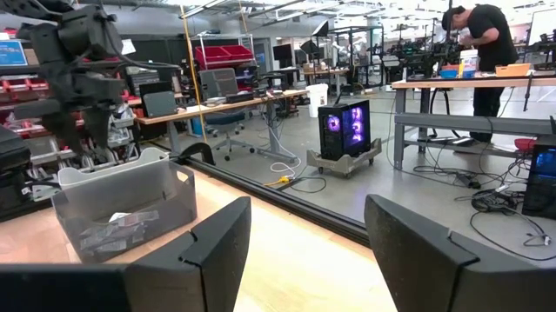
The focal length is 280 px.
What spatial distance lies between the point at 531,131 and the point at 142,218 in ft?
5.998

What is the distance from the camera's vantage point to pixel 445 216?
170.5 cm

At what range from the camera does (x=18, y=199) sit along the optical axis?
1.985 feet

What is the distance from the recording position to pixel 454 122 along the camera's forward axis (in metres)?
1.677

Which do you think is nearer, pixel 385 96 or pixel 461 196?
pixel 461 196

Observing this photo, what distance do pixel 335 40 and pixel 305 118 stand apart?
135.3cm

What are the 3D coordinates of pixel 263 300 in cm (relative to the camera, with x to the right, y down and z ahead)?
(-1.6, 16.0, 31.0)

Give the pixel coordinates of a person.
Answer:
(483,39)

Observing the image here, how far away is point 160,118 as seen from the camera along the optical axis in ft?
7.205

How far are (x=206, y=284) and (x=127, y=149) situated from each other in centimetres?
249.7

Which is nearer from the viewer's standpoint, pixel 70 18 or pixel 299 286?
pixel 299 286

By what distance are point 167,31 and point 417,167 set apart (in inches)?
173.51

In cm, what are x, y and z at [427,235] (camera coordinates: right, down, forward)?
(3.8, 2.0, 7.0)

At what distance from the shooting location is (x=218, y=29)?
4787mm

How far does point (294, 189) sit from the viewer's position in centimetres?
229.4

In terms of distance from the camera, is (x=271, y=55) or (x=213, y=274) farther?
(x=271, y=55)

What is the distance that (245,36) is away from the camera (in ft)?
15.272

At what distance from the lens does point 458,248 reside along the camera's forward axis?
64 mm
